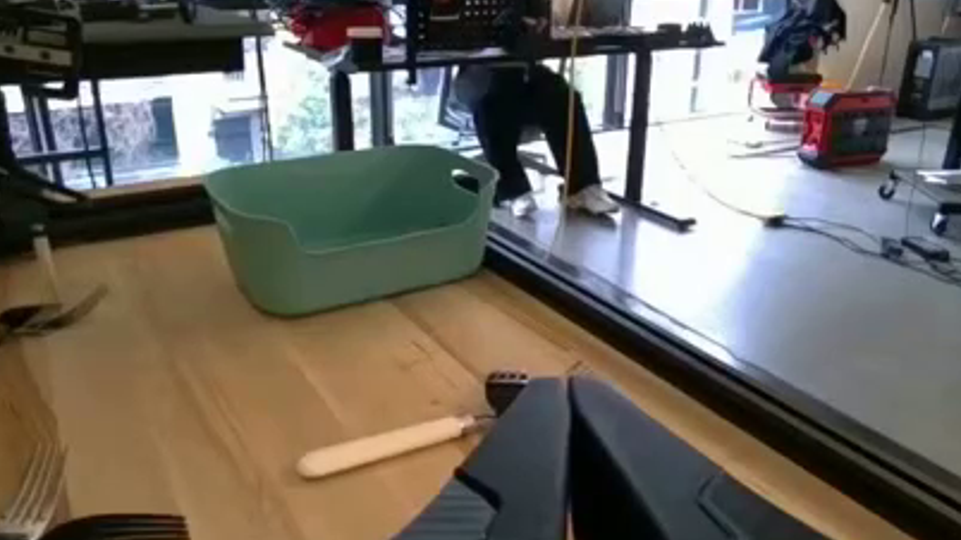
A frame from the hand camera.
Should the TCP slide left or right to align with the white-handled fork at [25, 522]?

left

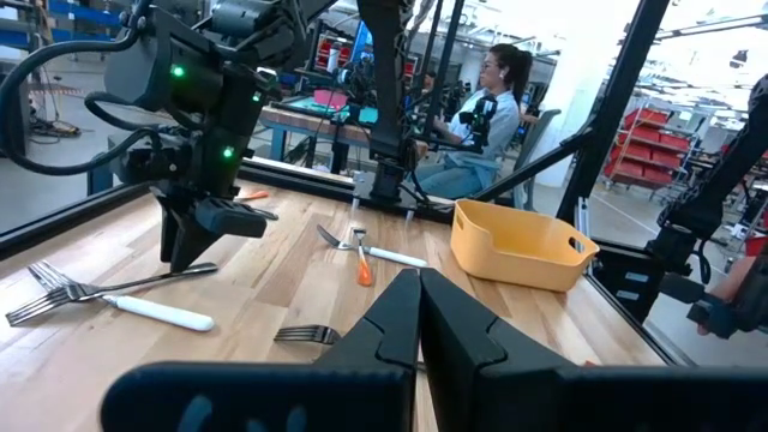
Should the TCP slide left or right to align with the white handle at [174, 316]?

left

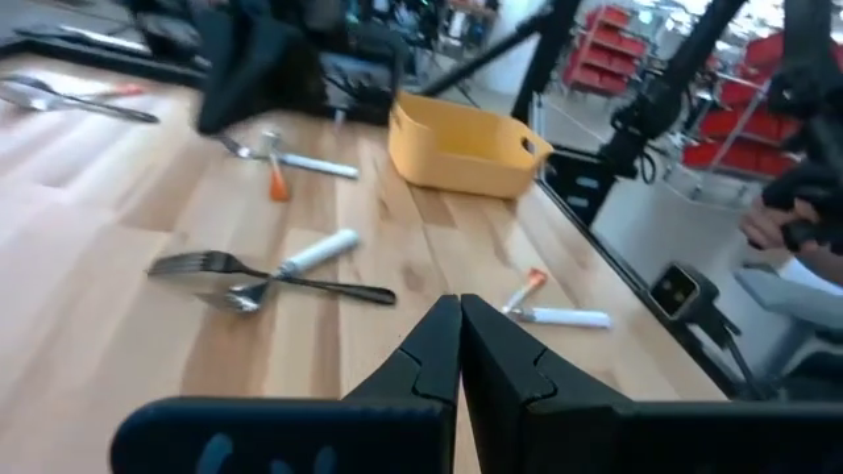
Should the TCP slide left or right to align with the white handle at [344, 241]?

left

